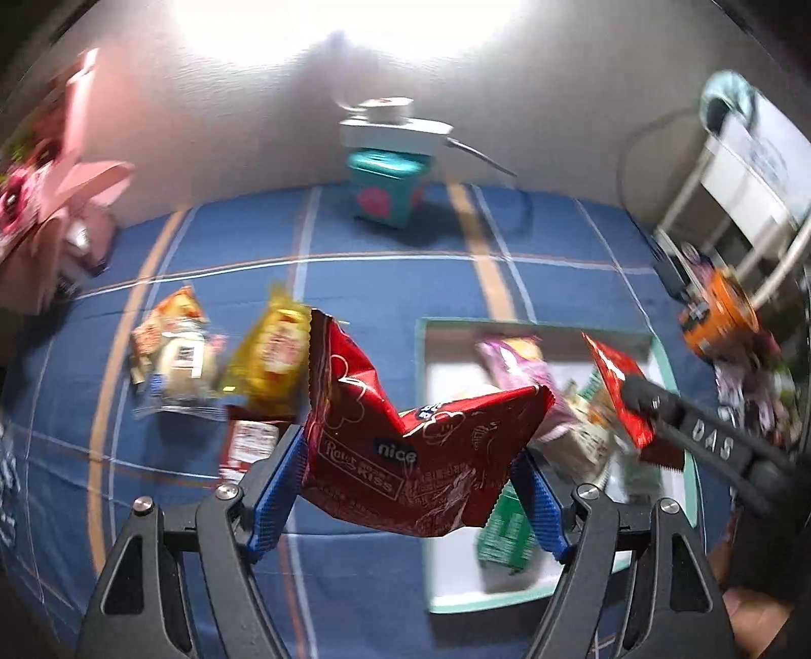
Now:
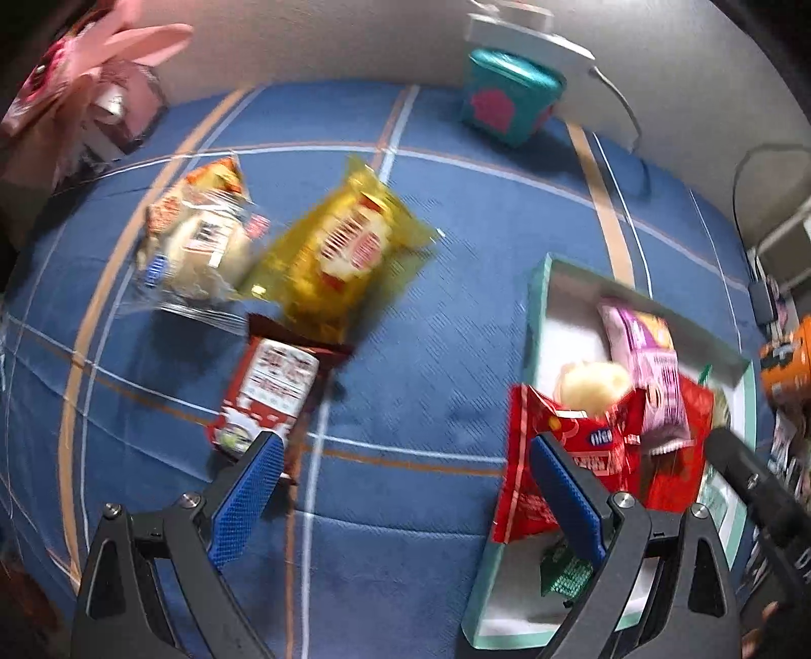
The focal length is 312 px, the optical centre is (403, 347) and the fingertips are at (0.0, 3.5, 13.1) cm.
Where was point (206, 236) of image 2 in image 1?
[185, 356]
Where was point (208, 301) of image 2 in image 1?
[196, 401]
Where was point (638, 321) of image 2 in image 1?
[507, 346]
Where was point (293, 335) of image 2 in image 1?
[257, 415]
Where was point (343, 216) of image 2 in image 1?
[272, 331]
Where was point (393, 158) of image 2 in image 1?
[306, 265]
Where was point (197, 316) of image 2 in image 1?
[189, 411]
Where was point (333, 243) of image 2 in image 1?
[270, 350]
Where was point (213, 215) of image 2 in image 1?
[186, 340]
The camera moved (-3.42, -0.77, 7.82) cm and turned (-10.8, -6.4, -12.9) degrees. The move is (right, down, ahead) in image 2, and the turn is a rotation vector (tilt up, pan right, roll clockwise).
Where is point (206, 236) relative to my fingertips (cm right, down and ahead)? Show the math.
Match in image 1: (185, 356)
Lens distortion: too large to triangulate
Estimated depth ≈ 14.1 cm
Right of the camera ≈ -11.0 cm
Down from the camera ≈ -6.2 cm
Offset = (right, down, depth) - fingertips = (-11.0, -6.2, 14.1) - (0.0, 3.5, 13.1) = (-11.0, -9.7, 1.0) cm
Between the fingers? no
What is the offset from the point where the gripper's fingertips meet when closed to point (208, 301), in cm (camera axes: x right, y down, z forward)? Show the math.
Match in image 1: (196, 401)
Lens distortion: too large to triangulate
Estimated depth ≈ 14.4 cm
Right of the camera ≈ -10.6 cm
Down from the camera ≈ -2.5 cm
Offset = (right, down, depth) - fingertips = (-10.6, -2.5, 14.4) - (0.0, 3.5, 13.1) = (-10.6, -6.0, 1.3) cm
Between the fingers? no
